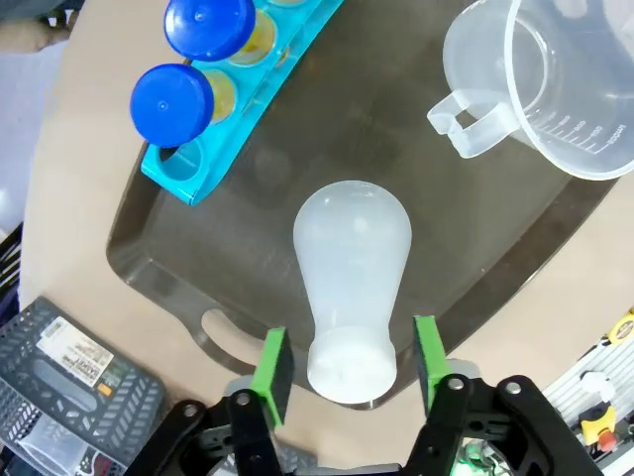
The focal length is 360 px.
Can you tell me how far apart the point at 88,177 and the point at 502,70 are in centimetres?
31.2

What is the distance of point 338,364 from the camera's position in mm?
129

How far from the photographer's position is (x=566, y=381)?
51.9 centimetres

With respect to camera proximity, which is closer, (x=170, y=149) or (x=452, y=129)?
(x=452, y=129)

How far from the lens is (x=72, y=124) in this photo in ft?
0.803

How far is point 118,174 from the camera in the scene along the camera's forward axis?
264 millimetres

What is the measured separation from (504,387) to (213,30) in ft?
0.494

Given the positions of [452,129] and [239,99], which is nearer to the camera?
[452,129]

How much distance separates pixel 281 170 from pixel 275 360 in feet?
0.511

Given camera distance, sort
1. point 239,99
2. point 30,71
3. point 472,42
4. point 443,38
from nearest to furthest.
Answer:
point 472,42 < point 239,99 < point 443,38 < point 30,71

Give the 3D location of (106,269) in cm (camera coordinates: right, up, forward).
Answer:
(-21.0, -2.5, 31.1)

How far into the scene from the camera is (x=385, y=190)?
24.8 cm

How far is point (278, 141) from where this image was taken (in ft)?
0.782

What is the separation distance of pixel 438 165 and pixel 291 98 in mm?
109

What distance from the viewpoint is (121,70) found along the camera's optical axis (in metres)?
0.223

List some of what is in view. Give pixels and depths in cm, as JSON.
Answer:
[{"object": "translucent white conical flask", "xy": [352, 278], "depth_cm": 17.1}]

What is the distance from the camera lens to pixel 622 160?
11.6 centimetres

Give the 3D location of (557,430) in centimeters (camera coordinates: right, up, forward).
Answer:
(6.1, -4.8, 6.9)
